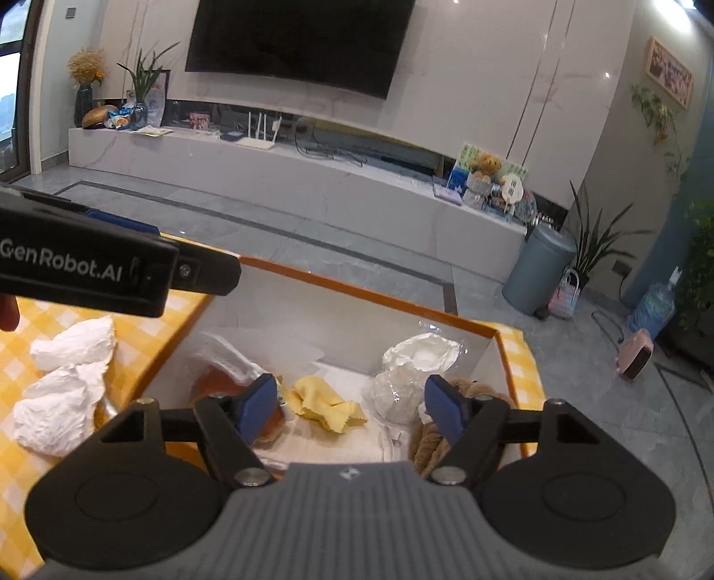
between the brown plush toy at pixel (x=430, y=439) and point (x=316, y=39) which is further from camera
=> point (x=316, y=39)
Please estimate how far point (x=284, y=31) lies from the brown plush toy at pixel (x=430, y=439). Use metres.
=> 1.84
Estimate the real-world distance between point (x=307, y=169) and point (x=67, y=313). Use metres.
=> 1.39
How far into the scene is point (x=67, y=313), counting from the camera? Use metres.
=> 0.33
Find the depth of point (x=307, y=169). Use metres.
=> 1.54
